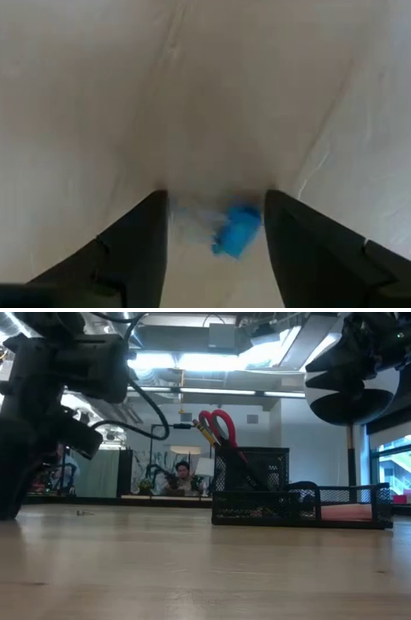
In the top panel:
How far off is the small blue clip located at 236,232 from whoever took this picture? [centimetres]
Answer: 11.7cm
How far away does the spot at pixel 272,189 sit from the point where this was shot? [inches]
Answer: 4.5in
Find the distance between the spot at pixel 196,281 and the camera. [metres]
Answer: 0.130m
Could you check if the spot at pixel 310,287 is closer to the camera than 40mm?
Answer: No
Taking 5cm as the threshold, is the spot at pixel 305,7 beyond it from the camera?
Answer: Yes
